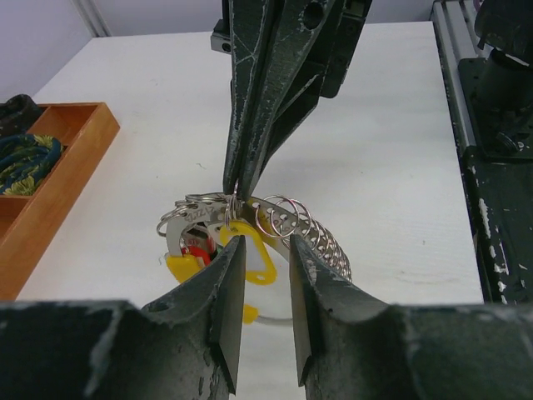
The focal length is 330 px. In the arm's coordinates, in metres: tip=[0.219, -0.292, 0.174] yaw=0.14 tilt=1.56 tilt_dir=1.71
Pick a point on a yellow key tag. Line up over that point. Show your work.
Yellow key tag: pixel (263, 278)
Spot straight below the gripper: (277, 271)
Error right in the picture ≈ -0.009 m
Error up in the picture ≈ -0.001 m
Picture right, in the arm's axes = (cos(yaw), sin(yaw)) = (cos(0.14), sin(0.14)) = (0.990, 0.140)
Picture up, in the arm's axes = (-sin(yaw), cos(yaw)) = (-0.140, 0.990)
Move = error right × picture right + error up × picture up = -0.009 × (0.990, 0.140) + (-0.001) × (-0.140, 0.990) = (-0.009, -0.002) m
Target = tip + move = (0.219, -0.292) + (-0.009, -0.002) = (0.210, -0.294) m
Length of the move = √((-0.009)² + (-0.002)²) = 0.009 m
Lined up to begin with (within 0.02 m)? 0.009 < 0.02, so yes
